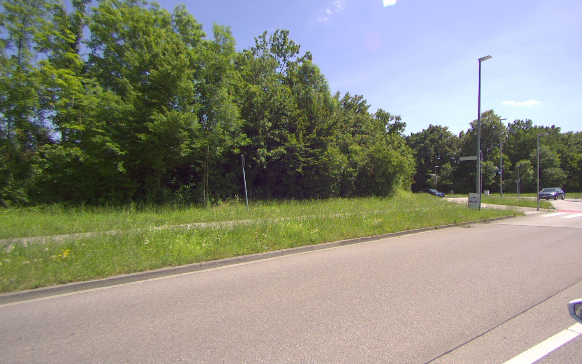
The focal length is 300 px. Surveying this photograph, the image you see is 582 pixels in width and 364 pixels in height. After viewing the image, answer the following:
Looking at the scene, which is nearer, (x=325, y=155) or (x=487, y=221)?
(x=487, y=221)

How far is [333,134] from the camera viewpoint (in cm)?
2429

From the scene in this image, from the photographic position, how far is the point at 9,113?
50.2 feet

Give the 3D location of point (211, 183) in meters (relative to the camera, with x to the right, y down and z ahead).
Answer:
(-5.09, -0.06, 18.66)

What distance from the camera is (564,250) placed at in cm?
710

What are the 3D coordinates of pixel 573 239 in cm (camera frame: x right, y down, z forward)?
(803, 153, 857)

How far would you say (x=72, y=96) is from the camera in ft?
49.2

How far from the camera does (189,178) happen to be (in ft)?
64.9

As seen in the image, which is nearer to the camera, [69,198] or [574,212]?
[69,198]

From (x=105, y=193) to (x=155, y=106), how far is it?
5589mm

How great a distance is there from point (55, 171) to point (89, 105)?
135 inches

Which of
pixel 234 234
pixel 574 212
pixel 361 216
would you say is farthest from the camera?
pixel 574 212

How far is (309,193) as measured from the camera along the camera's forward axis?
74.1 feet

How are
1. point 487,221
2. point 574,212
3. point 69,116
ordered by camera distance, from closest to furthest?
1. point 487,221
2. point 69,116
3. point 574,212

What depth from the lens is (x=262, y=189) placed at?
20750 mm

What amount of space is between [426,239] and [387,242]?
5.01 feet

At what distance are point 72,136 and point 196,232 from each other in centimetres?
1338

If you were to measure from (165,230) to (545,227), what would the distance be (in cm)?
1362

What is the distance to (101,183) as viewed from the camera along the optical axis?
56.0 feet

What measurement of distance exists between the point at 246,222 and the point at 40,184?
14044 mm

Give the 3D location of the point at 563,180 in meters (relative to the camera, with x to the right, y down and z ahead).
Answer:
(57.63, -0.73, 63.69)

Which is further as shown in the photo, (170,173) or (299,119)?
(299,119)

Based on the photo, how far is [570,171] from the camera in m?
64.4
